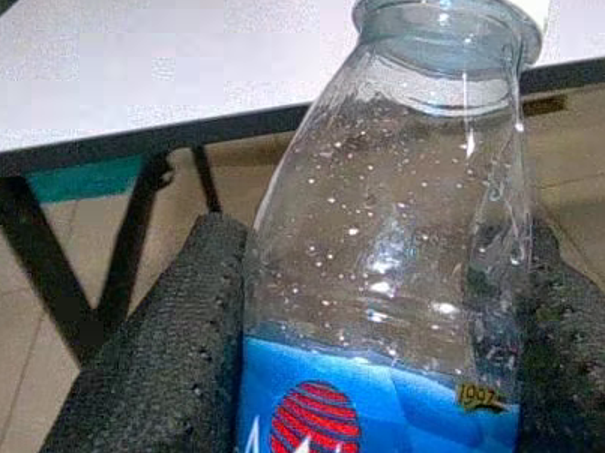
From where this photo was taken, how far away is the plastic bottle at <388, 293>?
Answer:
~6.9 centimetres
Is pixel <143, 326> less than 10 centimetres away from where the picture was taken? Yes or no?
Answer:
yes
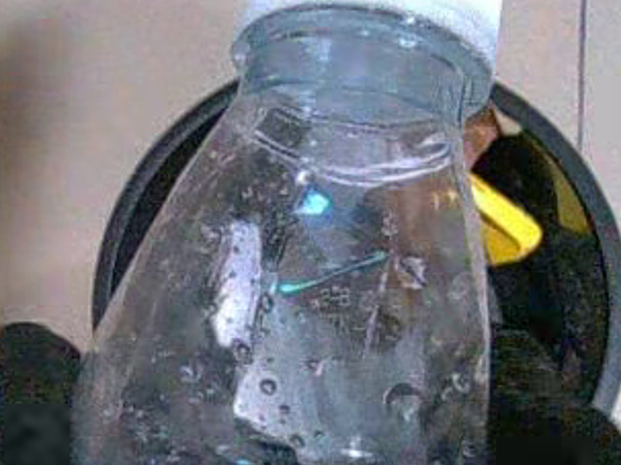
From where this photo was taken, how far away is the round black rubbish bin at <560, 257>?
Answer:
~41.1 centimetres
Is pixel <499, 423> less than 4 centimetres away from where the picture was taken? Yes or no?
Answer:
no
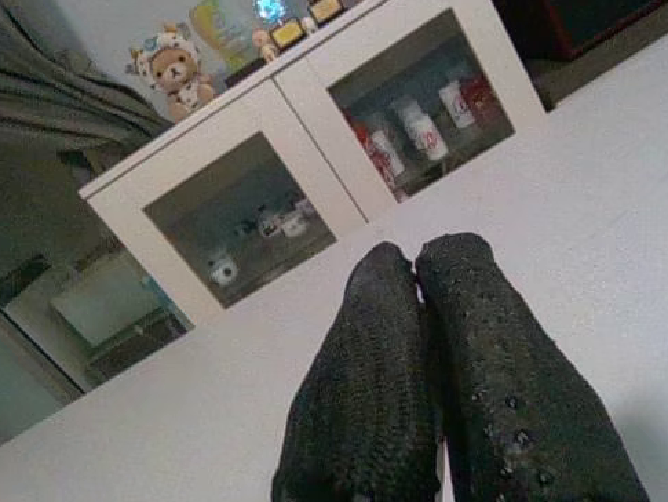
From where this photo was taken, how far away is pixel <43, 37>?
Answer:
~105.1 centimetres
Is pixel <659, 76> less than 20 centimetres away from where the picture was taken? Yes or no?
Answer:
no
